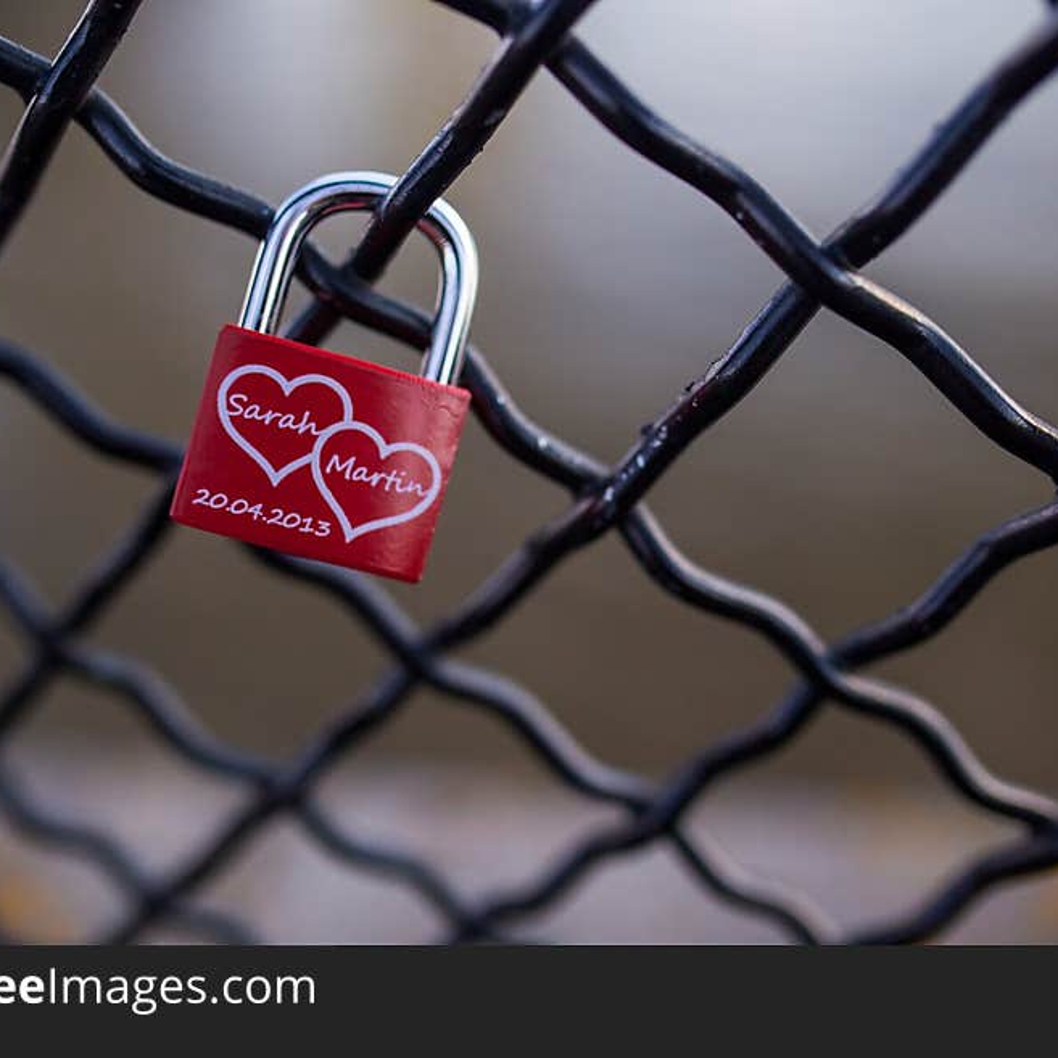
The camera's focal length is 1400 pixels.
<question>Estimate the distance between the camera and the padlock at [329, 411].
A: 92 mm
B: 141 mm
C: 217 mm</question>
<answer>C</answer>
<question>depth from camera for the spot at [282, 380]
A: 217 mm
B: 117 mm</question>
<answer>A</answer>
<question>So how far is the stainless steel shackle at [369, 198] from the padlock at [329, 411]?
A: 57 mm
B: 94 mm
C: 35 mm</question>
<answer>C</answer>
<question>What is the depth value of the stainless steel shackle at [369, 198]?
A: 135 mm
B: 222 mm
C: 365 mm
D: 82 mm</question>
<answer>B</answer>
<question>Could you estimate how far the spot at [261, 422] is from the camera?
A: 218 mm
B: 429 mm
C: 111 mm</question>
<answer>A</answer>
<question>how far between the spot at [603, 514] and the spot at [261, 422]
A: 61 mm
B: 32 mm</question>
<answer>A</answer>
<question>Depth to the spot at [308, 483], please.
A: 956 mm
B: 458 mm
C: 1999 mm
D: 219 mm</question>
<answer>D</answer>
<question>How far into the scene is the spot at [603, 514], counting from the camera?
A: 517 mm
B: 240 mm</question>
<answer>B</answer>
